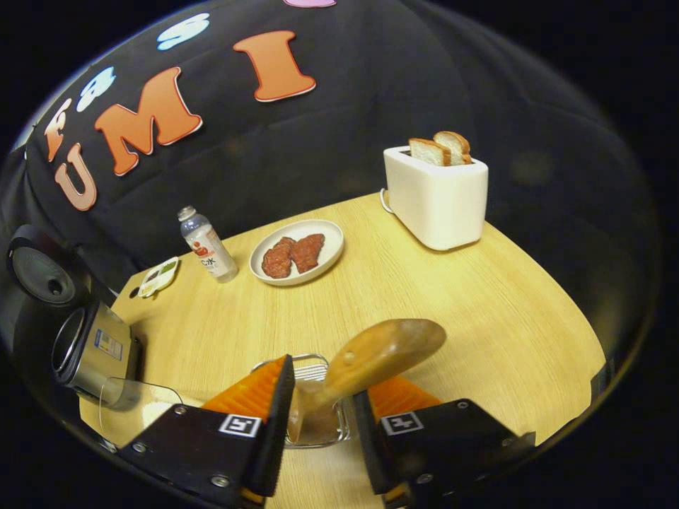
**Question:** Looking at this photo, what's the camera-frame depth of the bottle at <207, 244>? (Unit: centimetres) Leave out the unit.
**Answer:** 39

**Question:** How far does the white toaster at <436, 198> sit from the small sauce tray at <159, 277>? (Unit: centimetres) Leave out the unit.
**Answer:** 73

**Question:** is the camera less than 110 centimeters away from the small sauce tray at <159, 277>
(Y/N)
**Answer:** Y

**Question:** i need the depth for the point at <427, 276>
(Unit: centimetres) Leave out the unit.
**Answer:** 33

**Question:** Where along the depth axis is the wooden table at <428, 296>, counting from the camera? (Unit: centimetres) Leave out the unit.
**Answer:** 30

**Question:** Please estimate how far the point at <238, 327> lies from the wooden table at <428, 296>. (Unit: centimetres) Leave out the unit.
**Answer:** 30

